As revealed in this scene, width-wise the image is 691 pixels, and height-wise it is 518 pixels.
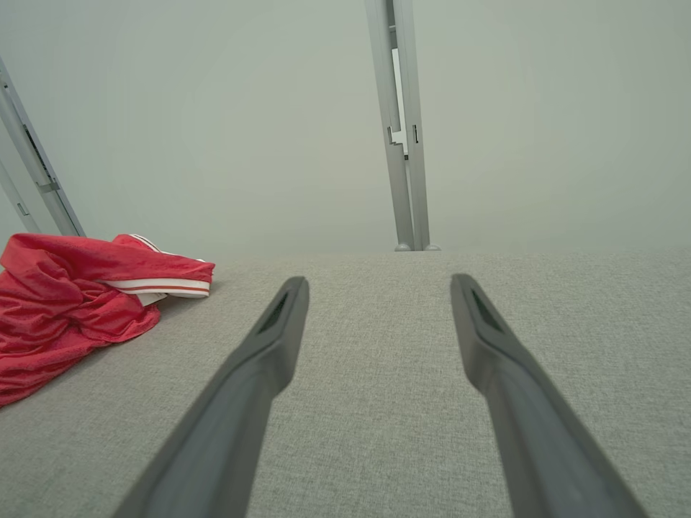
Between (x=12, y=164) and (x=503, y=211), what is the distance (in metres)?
1.25

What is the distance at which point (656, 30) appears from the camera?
0.51m

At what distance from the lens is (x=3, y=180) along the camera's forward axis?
0.95 meters

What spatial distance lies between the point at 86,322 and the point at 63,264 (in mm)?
64

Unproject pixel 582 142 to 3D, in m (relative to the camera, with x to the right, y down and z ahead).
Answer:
(0.424, -0.208, 0.608)

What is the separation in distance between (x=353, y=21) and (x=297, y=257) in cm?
45.7

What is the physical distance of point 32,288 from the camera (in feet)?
1.12

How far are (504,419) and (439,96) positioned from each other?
682 mm

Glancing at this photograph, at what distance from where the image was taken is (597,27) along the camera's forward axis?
20.93 inches

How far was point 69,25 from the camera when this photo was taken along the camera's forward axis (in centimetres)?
81.7

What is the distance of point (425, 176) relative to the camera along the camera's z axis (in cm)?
72.2

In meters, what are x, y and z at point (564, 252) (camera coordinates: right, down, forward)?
(0.262, -0.008, 0.410)

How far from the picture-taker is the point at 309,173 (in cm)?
80.6

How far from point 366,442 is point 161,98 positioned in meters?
0.89

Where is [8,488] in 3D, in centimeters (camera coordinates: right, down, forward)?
(-25.1, 17.1, 26.2)

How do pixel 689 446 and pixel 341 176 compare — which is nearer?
pixel 689 446

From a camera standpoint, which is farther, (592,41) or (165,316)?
(592,41)

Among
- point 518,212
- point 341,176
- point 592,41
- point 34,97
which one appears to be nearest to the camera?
point 592,41

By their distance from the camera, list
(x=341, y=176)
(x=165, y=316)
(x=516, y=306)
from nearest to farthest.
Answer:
(x=516, y=306), (x=165, y=316), (x=341, y=176)

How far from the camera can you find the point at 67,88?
89.6 cm

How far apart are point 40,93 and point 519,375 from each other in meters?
1.27

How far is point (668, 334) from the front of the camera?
0.26 m

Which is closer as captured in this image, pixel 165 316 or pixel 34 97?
pixel 165 316
